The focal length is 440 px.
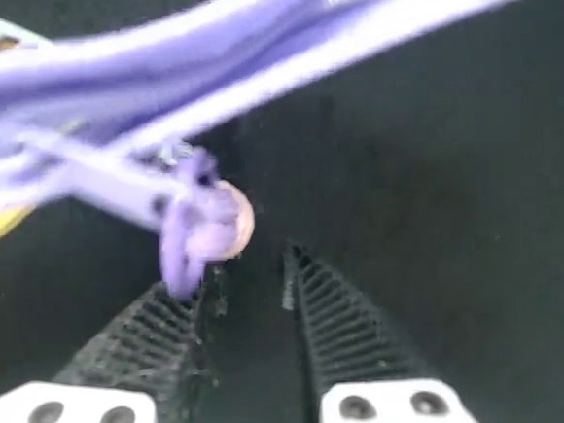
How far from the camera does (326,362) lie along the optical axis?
0.314 ft

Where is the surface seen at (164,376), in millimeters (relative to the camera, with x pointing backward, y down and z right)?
(-74, 28, -20)

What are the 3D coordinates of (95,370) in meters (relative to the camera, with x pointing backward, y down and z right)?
(-0.074, 0.027, -0.031)

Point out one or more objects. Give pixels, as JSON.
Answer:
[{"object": "charm", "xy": [214, 219]}, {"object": "pouch", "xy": [253, 58]}]

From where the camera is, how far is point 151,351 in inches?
3.14

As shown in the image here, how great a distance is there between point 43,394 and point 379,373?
2.46 inches

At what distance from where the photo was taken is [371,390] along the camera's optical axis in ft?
0.279

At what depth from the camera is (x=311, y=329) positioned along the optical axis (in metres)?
0.105

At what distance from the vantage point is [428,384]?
8.6 centimetres

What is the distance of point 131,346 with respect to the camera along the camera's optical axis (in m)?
0.081

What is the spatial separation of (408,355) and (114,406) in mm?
61

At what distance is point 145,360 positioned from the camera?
7.7cm

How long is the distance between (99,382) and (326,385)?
0.043 metres

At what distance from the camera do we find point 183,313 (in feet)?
0.303

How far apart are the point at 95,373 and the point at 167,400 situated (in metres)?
0.014
